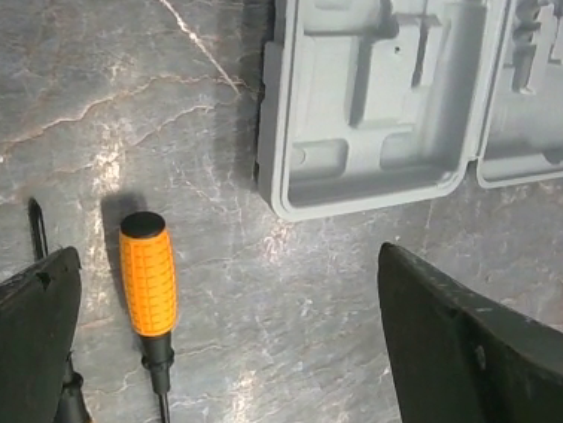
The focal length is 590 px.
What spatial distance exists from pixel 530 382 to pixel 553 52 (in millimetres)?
305

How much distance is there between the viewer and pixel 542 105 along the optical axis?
36.2 cm

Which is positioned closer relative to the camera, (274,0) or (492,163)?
(274,0)

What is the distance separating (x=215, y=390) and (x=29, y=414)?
21.2 centimetres

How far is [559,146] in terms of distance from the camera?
385 mm

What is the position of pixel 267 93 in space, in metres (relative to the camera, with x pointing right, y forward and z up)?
(-0.006, 0.249, 0.051)

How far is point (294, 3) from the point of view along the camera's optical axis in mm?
227

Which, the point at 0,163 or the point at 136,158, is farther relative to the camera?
the point at 136,158

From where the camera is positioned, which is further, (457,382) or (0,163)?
(0,163)

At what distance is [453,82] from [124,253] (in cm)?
19.0

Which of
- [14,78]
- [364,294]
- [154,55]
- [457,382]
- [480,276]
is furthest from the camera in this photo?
[480,276]

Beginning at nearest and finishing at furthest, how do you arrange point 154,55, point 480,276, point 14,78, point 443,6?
point 14,78 < point 154,55 < point 443,6 < point 480,276

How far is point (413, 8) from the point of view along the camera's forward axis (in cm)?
27.3

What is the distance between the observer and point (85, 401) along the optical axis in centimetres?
27.2

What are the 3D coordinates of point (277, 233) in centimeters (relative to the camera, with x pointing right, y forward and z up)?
(-0.2, 29.7, -1.1)

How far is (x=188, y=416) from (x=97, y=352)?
2.82 inches

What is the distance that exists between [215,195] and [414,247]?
0.471ft

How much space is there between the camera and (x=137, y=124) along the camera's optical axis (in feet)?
0.773

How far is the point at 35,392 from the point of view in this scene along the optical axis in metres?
0.112

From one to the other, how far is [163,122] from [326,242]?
11.8 cm

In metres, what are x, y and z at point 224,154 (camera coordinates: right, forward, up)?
(-0.026, 0.263, 0.026)

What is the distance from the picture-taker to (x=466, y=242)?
1.250ft

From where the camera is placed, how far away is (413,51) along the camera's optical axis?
0.896ft
